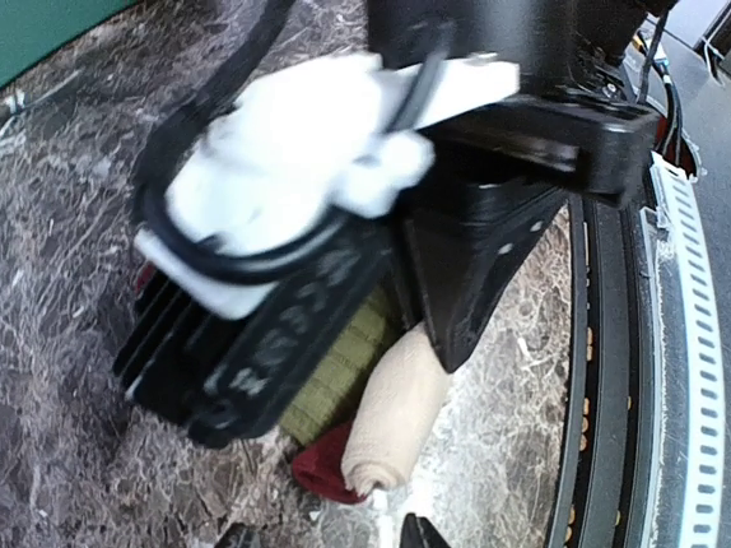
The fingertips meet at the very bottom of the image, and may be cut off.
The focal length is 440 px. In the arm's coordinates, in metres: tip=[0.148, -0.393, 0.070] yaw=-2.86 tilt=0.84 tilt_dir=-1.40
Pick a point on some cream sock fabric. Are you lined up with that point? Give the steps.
Cream sock fabric: at (409, 382)
Where the gripper would land if it went straight down: (308, 519)
Gap right in the picture ≈ 0.031 m
Gap up in the picture ≈ 0.044 m
Picture right, in the arm's axes = (cos(yaw), sin(yaw)) = (cos(-2.86), sin(-2.86)) = (-0.961, -0.278)
Picture up, in the arm's axes = (-sin(yaw), cos(yaw)) = (0.278, -0.961)
Move = gap right × picture right + gap up × picture up = 0.031 × (-0.961, -0.278) + 0.044 × (0.278, -0.961) = (-0.018, -0.051) m
New position = tip + move = (0.148, -0.393) + (-0.018, -0.051) = (0.130, -0.444) m
Length of the move = √((-0.018)² + (-0.051)²) = 0.054 m
Lined up (within 0.02 m)? 0.054 ≥ 0.02, so no
